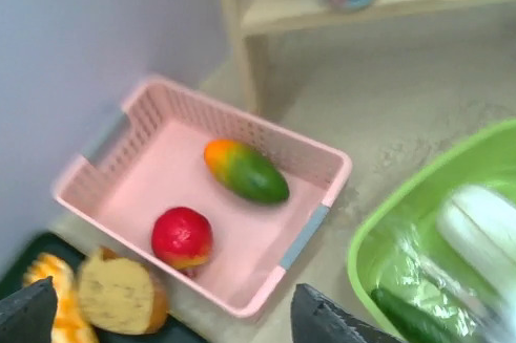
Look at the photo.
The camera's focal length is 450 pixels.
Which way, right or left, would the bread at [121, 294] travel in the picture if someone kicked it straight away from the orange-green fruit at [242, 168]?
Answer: left
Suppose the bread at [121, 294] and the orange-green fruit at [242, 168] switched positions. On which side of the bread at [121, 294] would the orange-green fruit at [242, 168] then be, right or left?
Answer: left
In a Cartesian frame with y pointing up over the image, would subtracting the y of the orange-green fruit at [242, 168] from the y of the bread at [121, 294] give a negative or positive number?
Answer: negative
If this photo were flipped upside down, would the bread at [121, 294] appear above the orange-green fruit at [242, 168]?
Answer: yes
